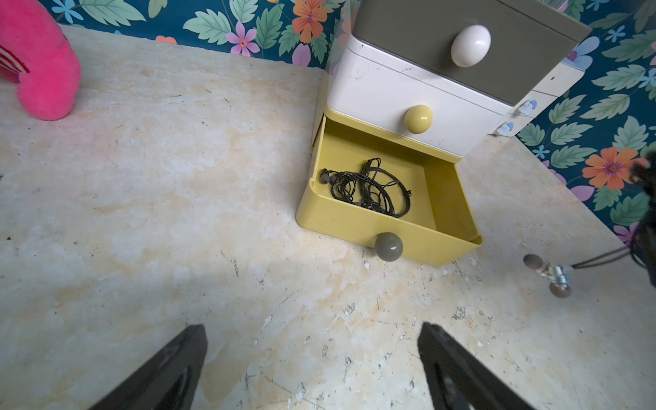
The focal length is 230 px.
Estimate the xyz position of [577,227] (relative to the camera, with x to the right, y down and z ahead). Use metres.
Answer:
(0.528, 0.038, 0.463)

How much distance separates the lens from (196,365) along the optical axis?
0.09 meters

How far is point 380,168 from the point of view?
35.5 cm

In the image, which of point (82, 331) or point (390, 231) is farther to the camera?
point (390, 231)

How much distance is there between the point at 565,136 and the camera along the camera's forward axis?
0.59 metres

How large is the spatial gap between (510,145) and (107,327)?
2.701ft

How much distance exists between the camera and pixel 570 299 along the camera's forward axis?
33.4 cm

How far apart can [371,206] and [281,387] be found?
200mm

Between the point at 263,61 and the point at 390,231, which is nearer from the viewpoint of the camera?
the point at 390,231

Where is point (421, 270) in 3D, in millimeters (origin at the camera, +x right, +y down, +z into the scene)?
(127, 73, 280)

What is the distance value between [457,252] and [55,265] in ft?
1.20

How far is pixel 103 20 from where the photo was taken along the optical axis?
36.3 cm

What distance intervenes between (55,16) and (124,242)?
0.40 meters

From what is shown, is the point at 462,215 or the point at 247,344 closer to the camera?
the point at 247,344

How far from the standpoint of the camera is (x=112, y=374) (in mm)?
152

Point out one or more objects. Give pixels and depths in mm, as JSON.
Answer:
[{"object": "open yellow tier", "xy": [354, 224], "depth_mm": 241}]

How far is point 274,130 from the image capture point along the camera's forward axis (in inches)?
13.47

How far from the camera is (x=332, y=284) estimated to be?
0.23 m
